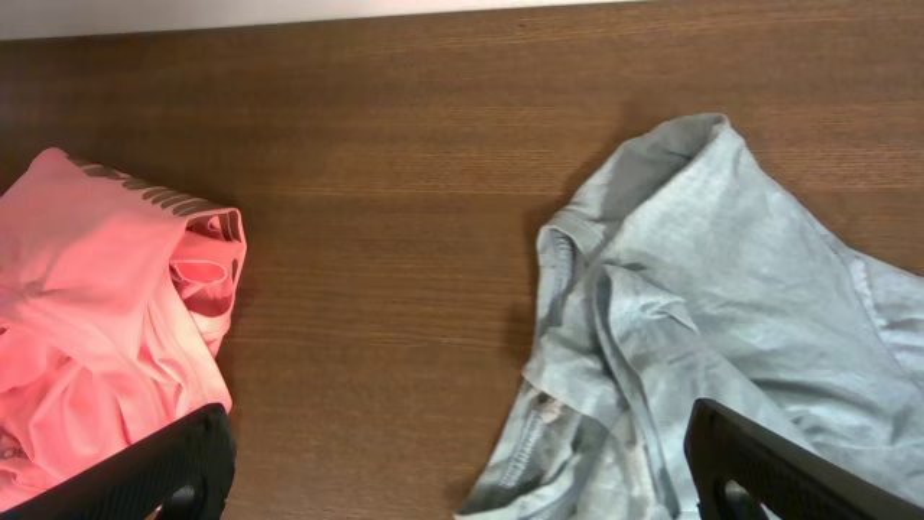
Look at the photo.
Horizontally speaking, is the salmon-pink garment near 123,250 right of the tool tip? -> no
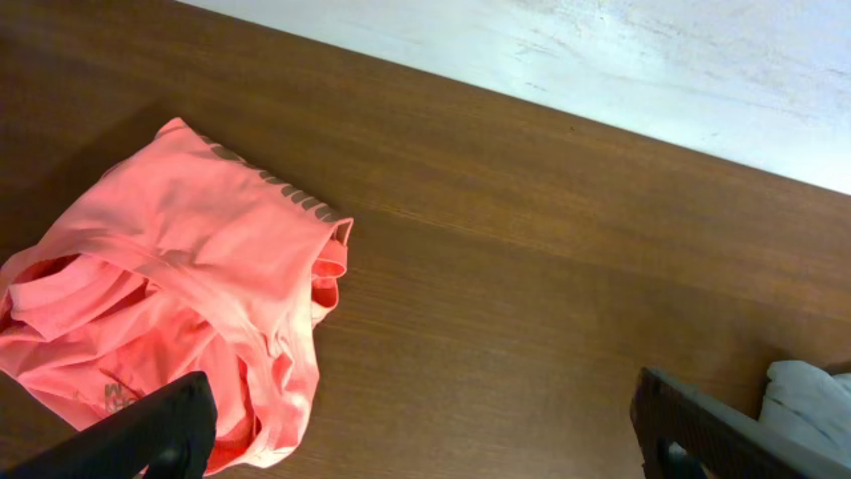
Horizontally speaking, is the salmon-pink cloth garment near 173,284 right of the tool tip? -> no
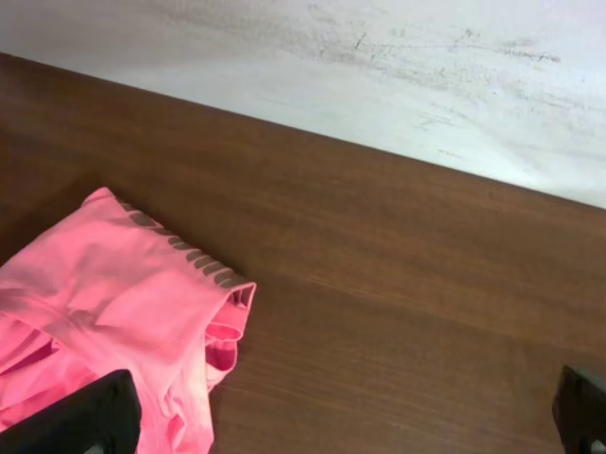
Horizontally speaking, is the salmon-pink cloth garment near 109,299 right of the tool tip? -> no
